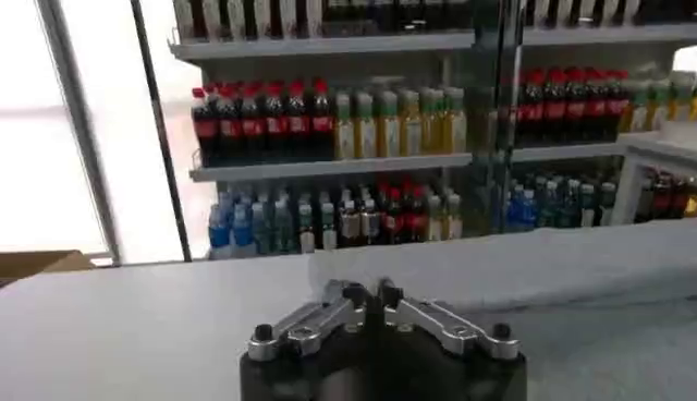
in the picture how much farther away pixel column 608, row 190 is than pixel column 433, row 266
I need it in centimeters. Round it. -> Around 88 centimetres.
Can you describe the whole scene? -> A black and silver gripper reaches in from the bottom of the view over a white surface, with a pale, cloth-like sheet on the right. Behind it, shelves hold rows of bottles, including dark ones with red caps, yellowish ones with pale caps and some blue ones. Bright light comes in on the left, where part of a brown cardboard-like object is visible at the edge.
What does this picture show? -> A black gripper with silver metal linkages is held over a pale surface, with shelves of bottled drinks in the background.
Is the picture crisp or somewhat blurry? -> Somewhat blurry
